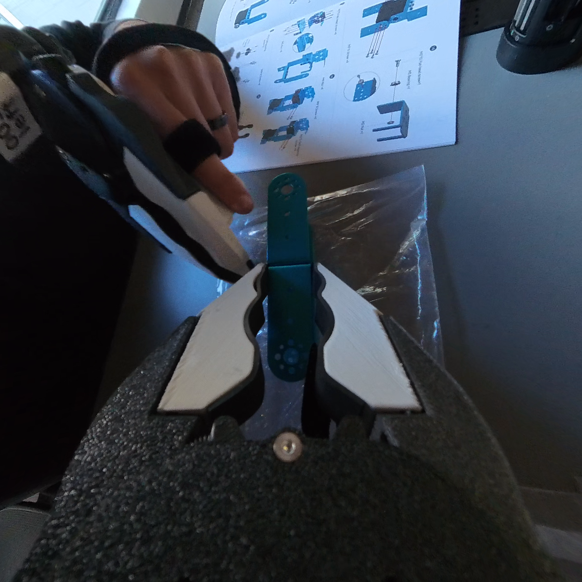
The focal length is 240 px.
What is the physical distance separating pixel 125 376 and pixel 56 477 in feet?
0.43

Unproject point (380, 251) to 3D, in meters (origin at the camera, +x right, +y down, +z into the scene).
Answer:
(0.067, -0.030, 0.183)

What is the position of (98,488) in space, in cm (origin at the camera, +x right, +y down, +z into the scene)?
(-3.8, 3.9, 4.9)

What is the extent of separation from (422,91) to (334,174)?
0.323ft

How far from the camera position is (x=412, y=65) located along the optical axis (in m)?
0.22

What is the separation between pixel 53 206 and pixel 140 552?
28.9 cm

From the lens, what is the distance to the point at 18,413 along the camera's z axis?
203 millimetres

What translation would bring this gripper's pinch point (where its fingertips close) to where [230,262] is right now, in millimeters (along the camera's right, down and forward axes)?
(-37, -3, 3)

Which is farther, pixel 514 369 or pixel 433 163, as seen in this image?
pixel 433 163

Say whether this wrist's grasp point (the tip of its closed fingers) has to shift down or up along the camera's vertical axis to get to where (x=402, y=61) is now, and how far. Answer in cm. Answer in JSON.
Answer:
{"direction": "up", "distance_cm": 19.3}

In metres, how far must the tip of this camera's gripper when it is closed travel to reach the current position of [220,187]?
0.07

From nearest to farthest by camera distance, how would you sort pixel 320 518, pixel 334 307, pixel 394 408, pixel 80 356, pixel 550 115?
pixel 320 518 → pixel 394 408 → pixel 334 307 → pixel 550 115 → pixel 80 356

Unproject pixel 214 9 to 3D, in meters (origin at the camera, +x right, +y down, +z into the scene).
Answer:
(-0.117, -0.429, 0.373)

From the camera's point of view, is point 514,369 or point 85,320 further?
point 85,320

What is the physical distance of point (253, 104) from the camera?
0.917ft

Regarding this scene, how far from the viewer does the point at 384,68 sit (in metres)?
0.23

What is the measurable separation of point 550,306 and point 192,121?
0.770 ft

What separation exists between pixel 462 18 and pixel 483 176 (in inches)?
6.38

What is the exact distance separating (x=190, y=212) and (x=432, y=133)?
0.643 feet

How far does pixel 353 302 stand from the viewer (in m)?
0.10

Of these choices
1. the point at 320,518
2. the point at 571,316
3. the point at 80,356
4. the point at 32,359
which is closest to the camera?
the point at 320,518

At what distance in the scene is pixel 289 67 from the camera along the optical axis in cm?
27.2

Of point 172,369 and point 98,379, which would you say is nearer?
point 172,369

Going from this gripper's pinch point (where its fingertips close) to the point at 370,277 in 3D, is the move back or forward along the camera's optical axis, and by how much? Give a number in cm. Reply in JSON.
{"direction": "forward", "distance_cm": 2.8}

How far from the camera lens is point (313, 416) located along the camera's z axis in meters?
0.15

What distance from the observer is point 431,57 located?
8.36 inches

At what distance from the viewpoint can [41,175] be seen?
0.22 meters
